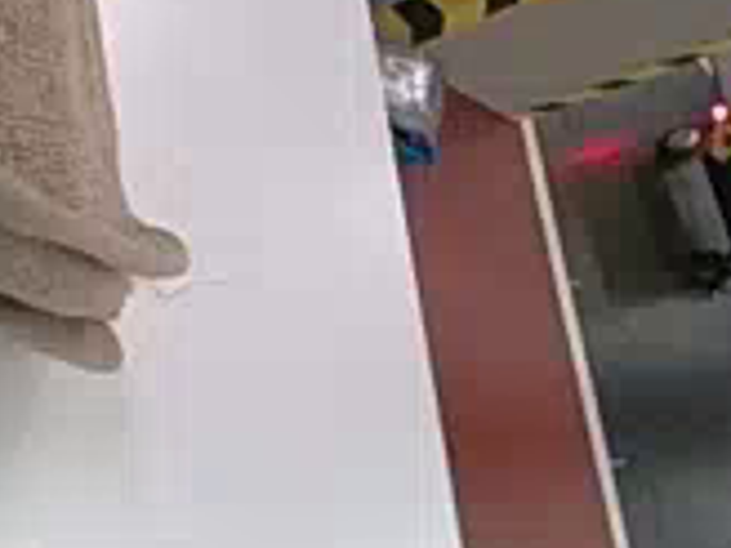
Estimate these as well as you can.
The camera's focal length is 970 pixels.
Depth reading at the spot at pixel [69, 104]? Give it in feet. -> approx. 0.7 feet
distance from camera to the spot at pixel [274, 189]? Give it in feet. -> approx. 1.0 feet
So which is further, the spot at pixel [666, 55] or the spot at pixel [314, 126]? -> the spot at pixel [666, 55]
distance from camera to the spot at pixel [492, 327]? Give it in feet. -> approx. 8.4 feet
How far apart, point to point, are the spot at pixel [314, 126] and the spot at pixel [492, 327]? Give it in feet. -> approx. 7.4 feet
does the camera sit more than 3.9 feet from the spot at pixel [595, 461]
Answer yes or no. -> yes
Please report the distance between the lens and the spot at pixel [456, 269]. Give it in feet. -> approx. 8.1 feet
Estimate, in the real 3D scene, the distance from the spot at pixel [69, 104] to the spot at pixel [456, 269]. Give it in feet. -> approx. 7.4 feet
